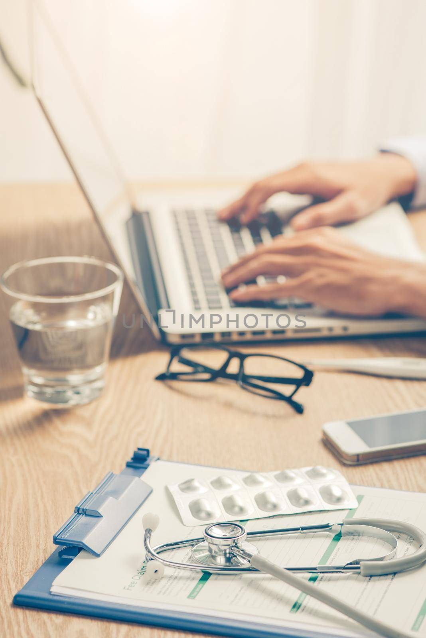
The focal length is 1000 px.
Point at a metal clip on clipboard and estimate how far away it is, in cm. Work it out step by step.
Pixel: (105, 509)
Endpoints: (63, 558), (152, 457)
Apparent span = √((152 - 63)² + (558 - 457)²) = 135 px
Physical span ≈ 8.0 cm
Depth = focal length · physical span / apparent span = 1000 · 8.0 / 135 = 59.3 cm
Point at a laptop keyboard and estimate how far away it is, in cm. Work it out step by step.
Pixel: (221, 253)
Endpoints: (174, 222), (309, 306)
Apparent span = √((309 - 174)² + (306 - 222)²) = 159 px
Physical span ≈ 15.3 cm
Depth = focal length · physical span / apparent span = 1000 · 15.3 / 159 = 96.2 cm
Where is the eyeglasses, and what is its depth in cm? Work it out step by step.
Pixel: (238, 371)
Endpoints: (170, 359), (310, 382)
Apparent span = √((310 - 170)² + (382 - 359)²) = 142 px
Physical span ≈ 11.1 cm
Depth = focal length · physical span / apparent span = 1000 · 11.1 / 142 = 78.2 cm
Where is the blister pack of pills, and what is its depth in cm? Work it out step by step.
Pixel: (260, 494)
Endpoints: (174, 500), (349, 487)
Apparent span = √((349 - 174)² + (500 - 487)²) = 175 px
Physical span ≈ 10.7 cm
Depth = focal length · physical span / apparent span = 1000 · 10.7 / 175 = 61.1 cm
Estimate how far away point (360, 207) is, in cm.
102.3
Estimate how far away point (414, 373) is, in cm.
76.9
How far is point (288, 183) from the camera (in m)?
1.04
